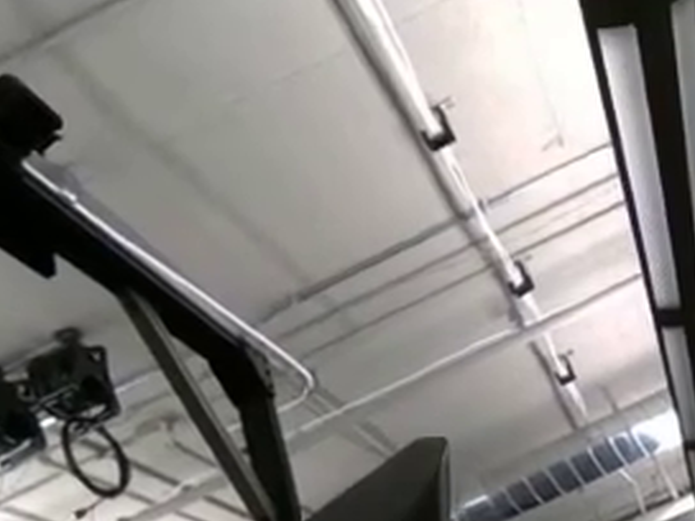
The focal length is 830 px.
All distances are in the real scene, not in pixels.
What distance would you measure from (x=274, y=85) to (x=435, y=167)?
611 millimetres

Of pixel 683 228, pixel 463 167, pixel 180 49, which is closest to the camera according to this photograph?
pixel 683 228

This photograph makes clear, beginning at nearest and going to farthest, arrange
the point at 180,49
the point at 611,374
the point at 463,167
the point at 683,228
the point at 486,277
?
1. the point at 683,228
2. the point at 180,49
3. the point at 463,167
4. the point at 486,277
5. the point at 611,374

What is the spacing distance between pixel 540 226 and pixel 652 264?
103.9cm

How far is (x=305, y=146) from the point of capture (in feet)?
8.402

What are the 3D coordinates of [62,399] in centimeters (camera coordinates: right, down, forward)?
(-90.0, 45.7, 285.9)

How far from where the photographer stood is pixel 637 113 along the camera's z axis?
158.1 cm

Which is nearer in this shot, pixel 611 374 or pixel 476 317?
pixel 476 317

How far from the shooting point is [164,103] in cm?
235.9

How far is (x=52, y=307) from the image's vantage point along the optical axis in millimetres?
2890

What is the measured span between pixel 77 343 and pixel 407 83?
1419mm

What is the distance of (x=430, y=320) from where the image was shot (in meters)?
3.365

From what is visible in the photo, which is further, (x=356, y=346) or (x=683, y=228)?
(x=356, y=346)

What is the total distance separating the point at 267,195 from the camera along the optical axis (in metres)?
2.683

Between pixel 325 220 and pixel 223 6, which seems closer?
pixel 223 6

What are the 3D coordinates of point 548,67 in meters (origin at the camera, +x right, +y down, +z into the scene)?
(0.615, -0.590, 2.516)

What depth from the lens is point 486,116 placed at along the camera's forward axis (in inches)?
103.02

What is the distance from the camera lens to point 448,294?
10.737 ft

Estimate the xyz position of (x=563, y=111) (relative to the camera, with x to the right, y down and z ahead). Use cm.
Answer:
(70.3, -48.8, 265.8)

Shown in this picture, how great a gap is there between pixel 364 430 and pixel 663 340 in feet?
5.922

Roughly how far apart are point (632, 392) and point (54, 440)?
2.769m

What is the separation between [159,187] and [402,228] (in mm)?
808

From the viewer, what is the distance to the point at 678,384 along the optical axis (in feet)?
8.602
